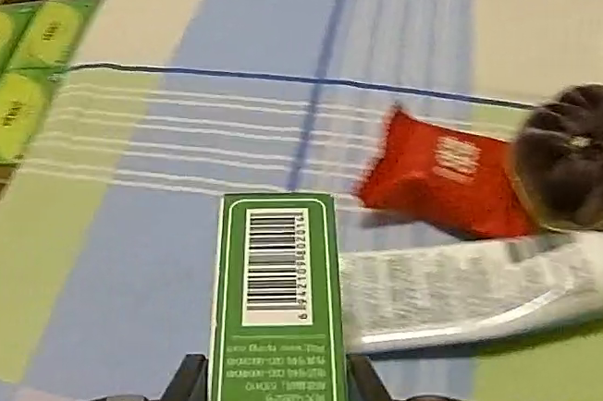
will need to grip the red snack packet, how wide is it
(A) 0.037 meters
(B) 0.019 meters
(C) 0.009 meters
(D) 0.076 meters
A
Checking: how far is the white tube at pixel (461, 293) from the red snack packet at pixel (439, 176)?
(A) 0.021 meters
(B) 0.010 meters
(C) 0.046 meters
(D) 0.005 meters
C
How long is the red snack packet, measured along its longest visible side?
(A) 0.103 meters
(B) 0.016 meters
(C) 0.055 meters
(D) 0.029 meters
C
